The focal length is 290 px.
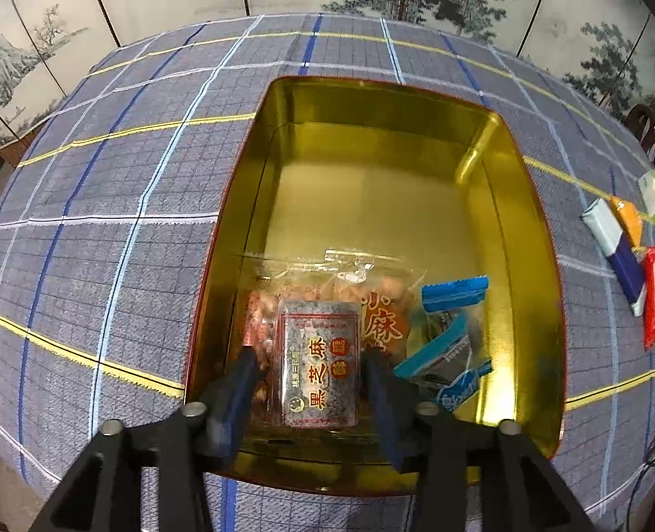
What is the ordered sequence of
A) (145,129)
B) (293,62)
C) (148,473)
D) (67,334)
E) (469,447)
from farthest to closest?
(293,62), (145,129), (67,334), (148,473), (469,447)

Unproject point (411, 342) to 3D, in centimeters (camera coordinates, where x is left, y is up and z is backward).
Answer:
(-4.1, -3.6, -13.1)

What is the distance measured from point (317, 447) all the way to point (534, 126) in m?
0.387

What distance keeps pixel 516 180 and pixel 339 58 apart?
0.244m

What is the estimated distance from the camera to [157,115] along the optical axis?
0.757 ft

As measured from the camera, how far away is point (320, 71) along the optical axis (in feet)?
0.848

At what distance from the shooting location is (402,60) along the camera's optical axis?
0.927 feet

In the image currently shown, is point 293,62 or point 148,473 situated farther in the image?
point 293,62

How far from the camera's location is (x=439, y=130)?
203 mm

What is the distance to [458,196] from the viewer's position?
196 millimetres

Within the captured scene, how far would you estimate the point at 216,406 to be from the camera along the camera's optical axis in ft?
0.242

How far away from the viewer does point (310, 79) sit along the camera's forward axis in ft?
0.571

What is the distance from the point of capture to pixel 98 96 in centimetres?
26.6

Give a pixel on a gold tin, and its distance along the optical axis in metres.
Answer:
[541,242], 0.135 metres

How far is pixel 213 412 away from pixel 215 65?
0.365m

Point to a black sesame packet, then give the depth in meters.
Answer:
(318, 365), 0.105 meters

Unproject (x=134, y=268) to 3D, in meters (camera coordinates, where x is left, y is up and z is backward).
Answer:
(0.131, 0.000, -0.165)

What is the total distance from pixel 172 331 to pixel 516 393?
0.212 m

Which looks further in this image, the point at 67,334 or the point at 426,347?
the point at 67,334
